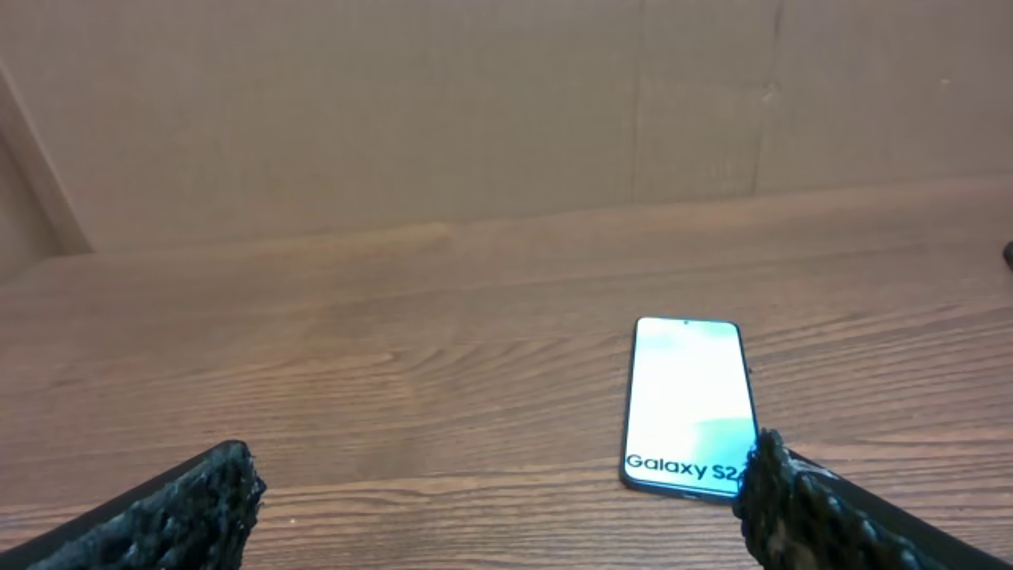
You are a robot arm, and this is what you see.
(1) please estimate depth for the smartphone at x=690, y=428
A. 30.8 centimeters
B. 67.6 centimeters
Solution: A. 30.8 centimeters
